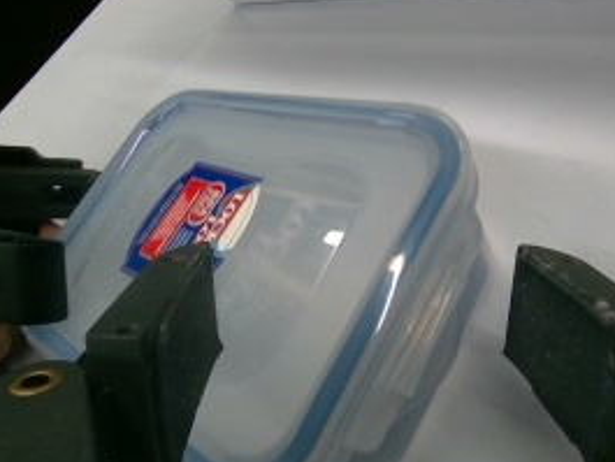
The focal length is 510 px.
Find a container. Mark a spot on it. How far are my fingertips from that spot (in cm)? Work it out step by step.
Where the fingertips would meet: at (375, 293), depth ≈ 11.2 cm
Container: at (321, 189), depth ≈ 11.1 cm
Forward = object depth − fingertip depth = 11.1 − 11.2 = -0.1 cm
Right of the fingertips ≈ -1.2 cm
Down from the fingertips ≈ -2.3 cm
Straight-line distance = √(forward² + right² + down²) = √((-0.1)² + (-1.2)² + (-2.3)²) = 2.6 cm
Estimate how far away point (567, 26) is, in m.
0.172
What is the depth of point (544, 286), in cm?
8.7
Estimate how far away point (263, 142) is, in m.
0.129
